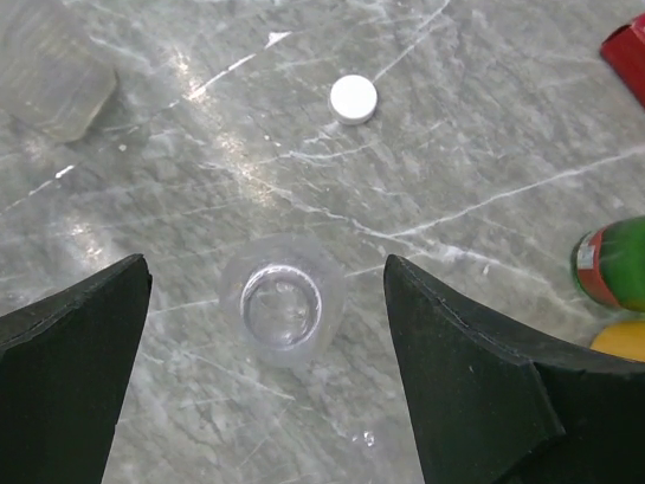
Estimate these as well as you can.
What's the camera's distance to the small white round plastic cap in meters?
0.384 m.
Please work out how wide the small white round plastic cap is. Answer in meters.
0.039 m.
